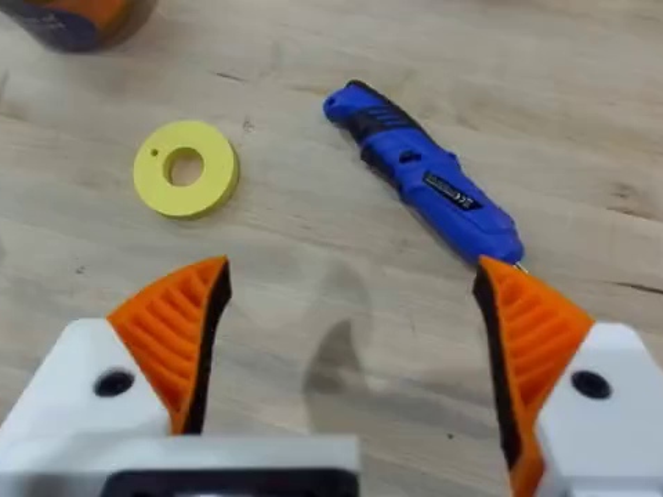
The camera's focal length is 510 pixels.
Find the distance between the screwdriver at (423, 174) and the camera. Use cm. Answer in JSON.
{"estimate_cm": 40.1}
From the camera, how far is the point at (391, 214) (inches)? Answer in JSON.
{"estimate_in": 17.2}
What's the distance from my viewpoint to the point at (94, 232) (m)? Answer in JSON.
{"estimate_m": 0.452}
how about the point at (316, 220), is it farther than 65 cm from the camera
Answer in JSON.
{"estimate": false}
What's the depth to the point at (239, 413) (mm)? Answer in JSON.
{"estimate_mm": 408}
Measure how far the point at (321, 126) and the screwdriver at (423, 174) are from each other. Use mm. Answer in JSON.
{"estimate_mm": 115}
